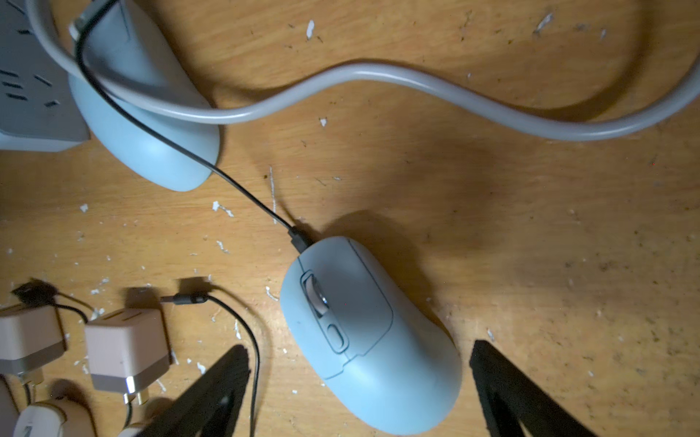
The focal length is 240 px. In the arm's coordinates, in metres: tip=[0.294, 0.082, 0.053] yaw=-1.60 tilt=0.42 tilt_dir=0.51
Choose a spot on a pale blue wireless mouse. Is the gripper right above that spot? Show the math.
Pale blue wireless mouse: pixel (385, 358)
Going straight down, the gripper lands at: (372, 337)
Gap right in the picture ≈ 0.005 m
Gap up in the picture ≈ -0.009 m
Picture right, in the arm's axes = (cos(yaw), sin(yaw)) = (cos(-1.60), sin(-1.60)) = (-0.029, -1.000)
Picture up, in the arm's axes = (-sin(yaw), cos(yaw)) = (1.000, -0.029)
Move = gap right · picture right + gap up · picture up = 0.005 · (-0.029, -1.000) + (-0.009) · (1.000, -0.029) = (-0.009, -0.005) m
New position = tip + move = (0.294, 0.082) + (-0.009, -0.005) = (0.285, 0.077) m
Distance to move = √((-0.009)² + (-0.005)²) = 0.010 m
Lined up (within 0.02 m)? 0.010 < 0.02, so yes
